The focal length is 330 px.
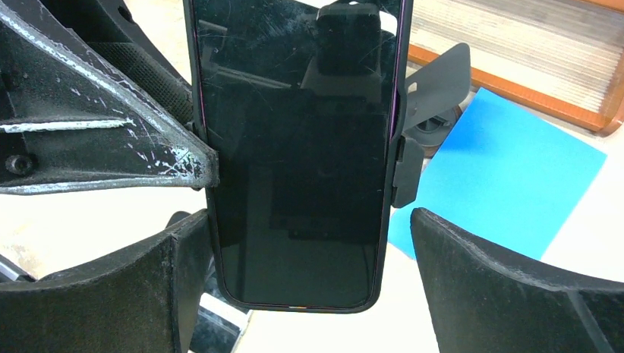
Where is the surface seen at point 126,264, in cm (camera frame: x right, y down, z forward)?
(-4.7, 2.2, 8.4)

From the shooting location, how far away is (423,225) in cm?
13.3

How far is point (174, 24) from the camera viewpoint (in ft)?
1.73

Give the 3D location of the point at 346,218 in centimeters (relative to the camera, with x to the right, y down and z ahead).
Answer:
(1.3, 1.6, 12.8)

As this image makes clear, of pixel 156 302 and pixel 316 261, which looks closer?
pixel 156 302

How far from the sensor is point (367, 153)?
0.12m

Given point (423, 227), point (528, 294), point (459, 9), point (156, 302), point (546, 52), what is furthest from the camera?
point (459, 9)

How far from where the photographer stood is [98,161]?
11.9 cm

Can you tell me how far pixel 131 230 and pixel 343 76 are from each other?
1.426 feet

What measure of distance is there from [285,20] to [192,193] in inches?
15.10

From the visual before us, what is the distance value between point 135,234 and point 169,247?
15.53 inches

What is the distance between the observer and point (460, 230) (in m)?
0.11

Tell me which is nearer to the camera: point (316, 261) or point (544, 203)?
point (316, 261)

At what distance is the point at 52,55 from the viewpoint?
103mm

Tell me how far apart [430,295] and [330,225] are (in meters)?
0.05

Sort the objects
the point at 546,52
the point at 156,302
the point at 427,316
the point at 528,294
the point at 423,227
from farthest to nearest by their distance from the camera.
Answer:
1. the point at 546,52
2. the point at 427,316
3. the point at 423,227
4. the point at 156,302
5. the point at 528,294

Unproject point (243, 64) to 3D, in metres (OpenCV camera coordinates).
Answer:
(-0.022, -0.036, 0.108)

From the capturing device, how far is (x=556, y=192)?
0.37m

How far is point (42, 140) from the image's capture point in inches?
4.69

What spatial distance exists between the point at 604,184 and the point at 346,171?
419mm

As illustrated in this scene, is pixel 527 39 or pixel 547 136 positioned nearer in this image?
pixel 547 136

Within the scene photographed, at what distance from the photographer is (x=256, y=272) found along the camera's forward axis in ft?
0.45
